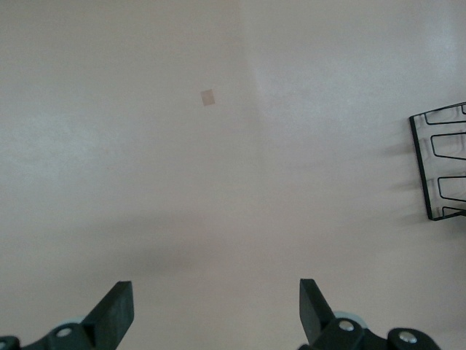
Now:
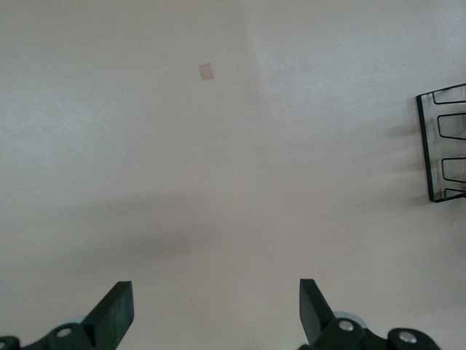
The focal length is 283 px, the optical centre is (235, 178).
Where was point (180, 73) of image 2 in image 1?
[183, 99]
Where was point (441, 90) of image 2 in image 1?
[433, 111]
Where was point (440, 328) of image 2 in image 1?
[446, 349]
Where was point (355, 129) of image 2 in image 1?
[353, 150]
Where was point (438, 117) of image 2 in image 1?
[431, 136]
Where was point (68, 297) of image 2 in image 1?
[71, 320]
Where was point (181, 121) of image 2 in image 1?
[184, 144]
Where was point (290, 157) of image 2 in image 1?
[290, 177]
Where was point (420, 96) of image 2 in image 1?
[413, 117]
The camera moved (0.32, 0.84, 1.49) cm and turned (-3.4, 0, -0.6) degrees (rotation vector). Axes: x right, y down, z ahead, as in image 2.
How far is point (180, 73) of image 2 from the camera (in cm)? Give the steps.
Same point in image 1: (183, 99)
Lens distortion: small
With the camera's turn undone = (183, 99) rotated by (3.4, 0, 0.6) degrees = (183, 80)
Parallax in y = 80 - 73 = 7 px, too small to triangulate
Estimated depth ≈ 54.2 cm
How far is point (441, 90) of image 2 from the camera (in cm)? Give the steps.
Same point in image 1: (433, 111)
Lens distortion: small
With the camera's turn undone = (433, 111) rotated by (3.4, 0, 0.6) degrees = (437, 95)
Parallax in y = 95 - 90 = 5 px, too small to triangulate
Estimated depth ≈ 55.4 cm
